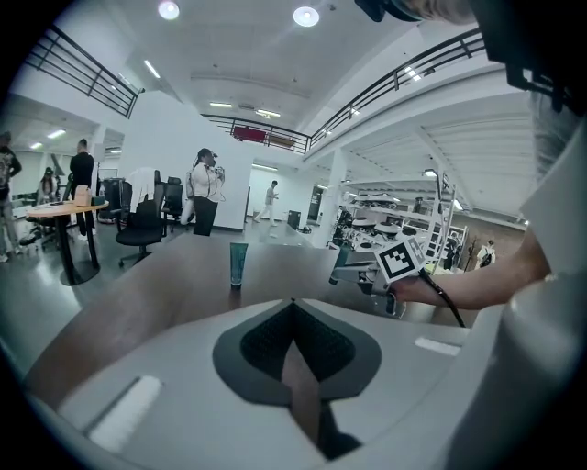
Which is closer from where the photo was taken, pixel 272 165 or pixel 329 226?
pixel 329 226

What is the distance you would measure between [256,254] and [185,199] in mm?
3444

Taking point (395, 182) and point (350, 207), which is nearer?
point (395, 182)

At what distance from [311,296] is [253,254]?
26.8cm

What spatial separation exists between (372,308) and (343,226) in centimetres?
221.0

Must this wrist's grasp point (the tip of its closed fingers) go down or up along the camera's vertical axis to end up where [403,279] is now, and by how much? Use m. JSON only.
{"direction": "down", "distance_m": 0.044}

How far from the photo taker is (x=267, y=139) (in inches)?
176.69

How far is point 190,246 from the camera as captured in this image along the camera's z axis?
42.6cm

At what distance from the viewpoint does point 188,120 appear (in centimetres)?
228.1

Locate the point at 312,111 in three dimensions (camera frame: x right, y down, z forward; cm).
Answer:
(86.2, -530.0, 494.4)

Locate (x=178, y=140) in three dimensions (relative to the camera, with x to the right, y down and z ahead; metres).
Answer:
(-2.682, -2.132, 2.340)

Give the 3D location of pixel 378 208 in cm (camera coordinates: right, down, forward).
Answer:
(116.9, -31.1, 170.4)

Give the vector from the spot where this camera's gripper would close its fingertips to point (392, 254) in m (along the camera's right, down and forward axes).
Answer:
(0.178, -0.010, 0.115)

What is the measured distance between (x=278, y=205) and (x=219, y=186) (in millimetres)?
4089

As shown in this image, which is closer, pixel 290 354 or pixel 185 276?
pixel 290 354

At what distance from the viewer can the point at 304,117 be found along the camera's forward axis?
571.8cm

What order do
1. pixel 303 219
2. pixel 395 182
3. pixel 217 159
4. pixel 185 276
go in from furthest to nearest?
pixel 303 219, pixel 217 159, pixel 395 182, pixel 185 276

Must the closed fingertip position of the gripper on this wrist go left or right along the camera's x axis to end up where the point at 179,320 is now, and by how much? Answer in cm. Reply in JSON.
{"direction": "left", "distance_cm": 18.7}

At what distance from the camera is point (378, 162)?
10.529ft

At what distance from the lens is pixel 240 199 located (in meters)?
3.265

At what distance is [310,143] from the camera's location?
4.781 metres

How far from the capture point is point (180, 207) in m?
2.701

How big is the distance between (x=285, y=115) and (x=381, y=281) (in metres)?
8.762

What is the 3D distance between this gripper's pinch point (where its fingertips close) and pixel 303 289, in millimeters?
245

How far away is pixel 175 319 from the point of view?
6.21 inches

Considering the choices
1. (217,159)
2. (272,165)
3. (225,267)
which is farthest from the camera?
(272,165)

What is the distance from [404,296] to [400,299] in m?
0.011
